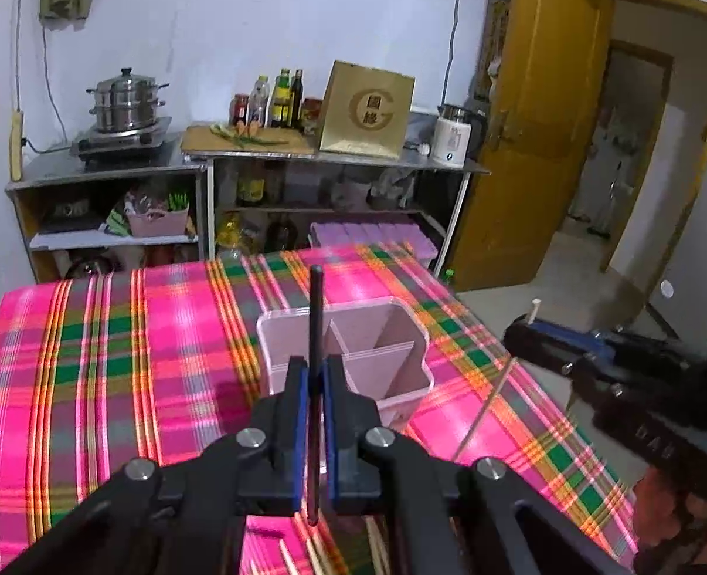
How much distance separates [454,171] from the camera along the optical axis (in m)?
1.305

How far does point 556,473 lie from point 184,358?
497 millimetres

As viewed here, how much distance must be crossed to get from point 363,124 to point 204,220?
2.090ft

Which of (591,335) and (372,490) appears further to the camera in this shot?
(591,335)

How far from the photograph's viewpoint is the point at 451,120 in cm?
123.7

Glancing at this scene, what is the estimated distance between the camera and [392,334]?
37.0 cm

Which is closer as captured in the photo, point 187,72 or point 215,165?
point 215,165

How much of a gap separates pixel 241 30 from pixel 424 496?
62.48 inches

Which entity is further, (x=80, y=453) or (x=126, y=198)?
(x=126, y=198)

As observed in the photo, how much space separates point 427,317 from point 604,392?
1.496ft

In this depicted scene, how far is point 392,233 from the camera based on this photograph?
1628 mm

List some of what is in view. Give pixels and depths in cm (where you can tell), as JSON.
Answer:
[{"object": "single black chopstick", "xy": [316, 316]}, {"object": "plaid tablecloth", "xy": [84, 369], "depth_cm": 35.2}]

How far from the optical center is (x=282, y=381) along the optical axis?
11.18 inches

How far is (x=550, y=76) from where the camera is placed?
1.301 meters

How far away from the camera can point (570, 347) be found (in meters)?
0.147

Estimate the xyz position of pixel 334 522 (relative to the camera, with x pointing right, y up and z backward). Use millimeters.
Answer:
(-12, -225, -292)

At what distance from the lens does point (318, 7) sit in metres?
1.173

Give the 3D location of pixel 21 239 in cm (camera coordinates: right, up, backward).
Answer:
(-118.1, 16.0, -87.3)
